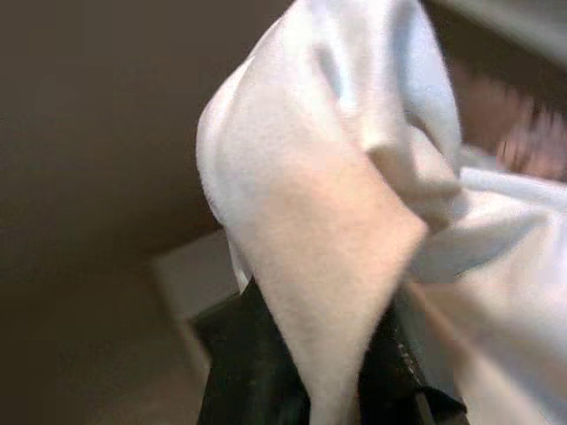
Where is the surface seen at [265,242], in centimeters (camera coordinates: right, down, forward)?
(-0.4, 0.5, 6.2)

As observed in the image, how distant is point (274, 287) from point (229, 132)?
32 millimetres

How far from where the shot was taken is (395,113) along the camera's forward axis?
0.07 metres

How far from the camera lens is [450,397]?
6.0 centimetres

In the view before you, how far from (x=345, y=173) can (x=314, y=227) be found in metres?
0.01

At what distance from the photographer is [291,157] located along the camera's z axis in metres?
0.06

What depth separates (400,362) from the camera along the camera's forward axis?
2.30 inches

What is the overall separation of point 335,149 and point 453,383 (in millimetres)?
45

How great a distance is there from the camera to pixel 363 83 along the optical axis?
0.07 metres

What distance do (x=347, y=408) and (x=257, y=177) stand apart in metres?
0.04

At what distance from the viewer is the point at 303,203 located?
59 millimetres

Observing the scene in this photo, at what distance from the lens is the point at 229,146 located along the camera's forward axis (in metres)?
0.07

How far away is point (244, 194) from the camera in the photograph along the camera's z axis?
0.216 feet

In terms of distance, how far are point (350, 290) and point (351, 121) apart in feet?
0.11

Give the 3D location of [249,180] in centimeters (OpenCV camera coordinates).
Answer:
(-0.7, -0.6, 6.5)

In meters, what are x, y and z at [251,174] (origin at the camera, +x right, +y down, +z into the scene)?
(-0.006, -0.007, 0.065)

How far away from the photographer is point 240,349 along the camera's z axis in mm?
61
